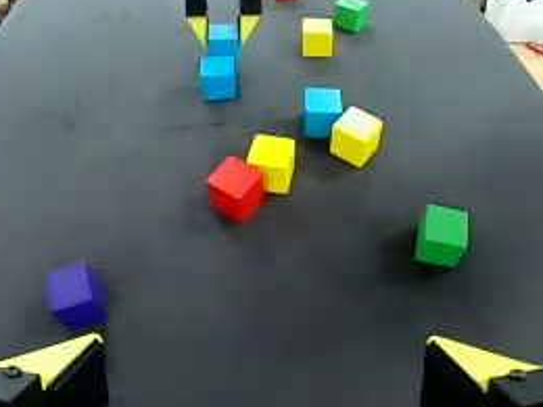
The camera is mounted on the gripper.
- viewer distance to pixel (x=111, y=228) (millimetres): 319
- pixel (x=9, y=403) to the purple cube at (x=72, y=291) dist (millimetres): 211
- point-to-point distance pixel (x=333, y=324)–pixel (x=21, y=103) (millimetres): 389
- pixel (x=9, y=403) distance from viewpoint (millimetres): 61
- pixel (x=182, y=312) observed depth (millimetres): 280
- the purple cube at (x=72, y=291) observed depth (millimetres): 256
